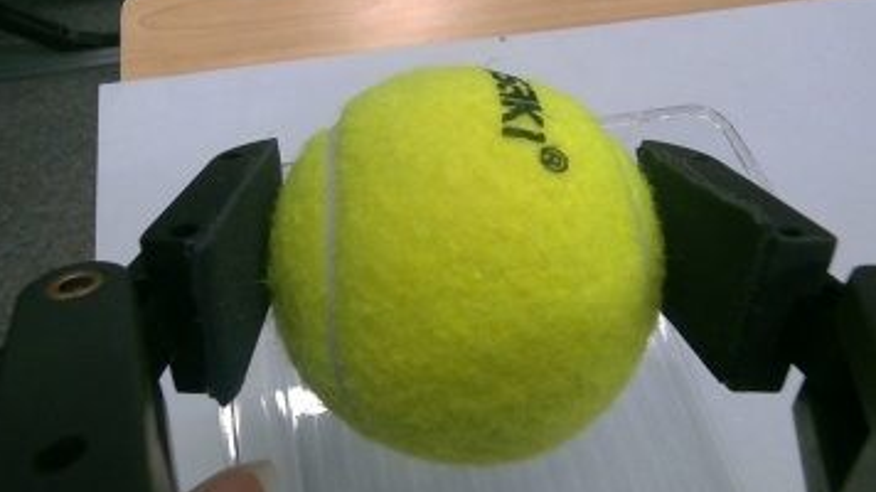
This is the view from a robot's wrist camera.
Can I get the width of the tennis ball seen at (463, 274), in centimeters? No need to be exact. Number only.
7
